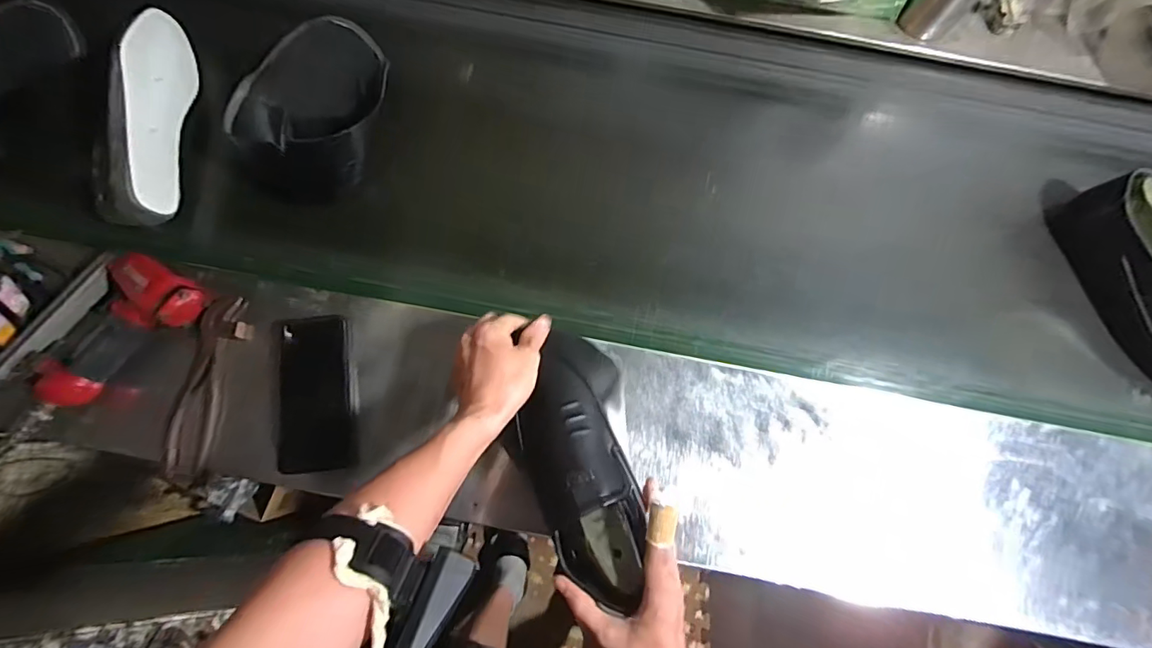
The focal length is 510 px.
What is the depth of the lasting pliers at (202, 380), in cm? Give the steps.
Opposite edges: (234, 297), (174, 485)
Real size parallel to the image plane ~ 21.9 cm
Apparent size = sqrt((234 - 174)**2 + (485 - 297)**2) = 197 px
Depth = focal length * real size / apparent size = 510 * 21.9 / 197 = 56.7 cm
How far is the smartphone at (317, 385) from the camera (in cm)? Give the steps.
Opposite edges: (318, 316), (317, 472)
Real size parallel to the image plane ~ 17.3 cm
Apparent size = sqrt((318 - 317)**2 + (472 - 316)**2) = 156 px
Depth = focal length * real size / apparent size = 510 * 17.3 / 156 = 56.6 cm
